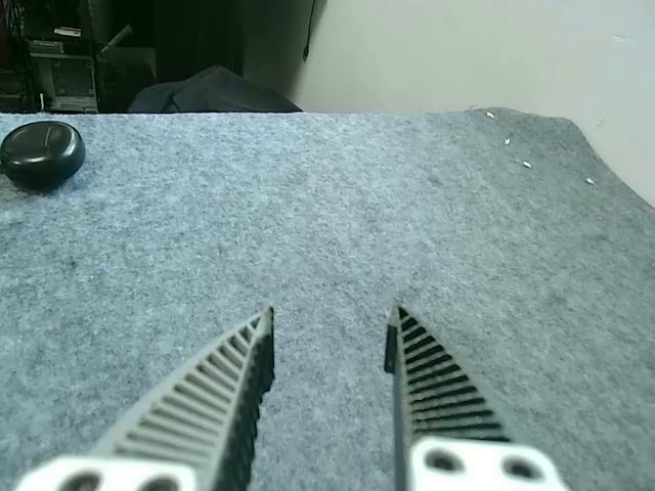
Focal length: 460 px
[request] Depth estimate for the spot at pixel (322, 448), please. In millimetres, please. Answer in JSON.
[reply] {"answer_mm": 199}
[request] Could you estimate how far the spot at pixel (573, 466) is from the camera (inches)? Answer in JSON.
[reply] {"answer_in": 8.4}
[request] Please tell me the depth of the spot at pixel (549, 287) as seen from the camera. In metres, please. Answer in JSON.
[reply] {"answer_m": 0.281}
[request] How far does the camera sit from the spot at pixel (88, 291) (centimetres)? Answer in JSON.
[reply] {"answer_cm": 24.0}
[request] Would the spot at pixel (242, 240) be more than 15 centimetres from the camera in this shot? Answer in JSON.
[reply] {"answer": true}
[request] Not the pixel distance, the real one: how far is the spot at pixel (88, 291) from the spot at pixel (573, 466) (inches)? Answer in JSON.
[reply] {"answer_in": 9.9}
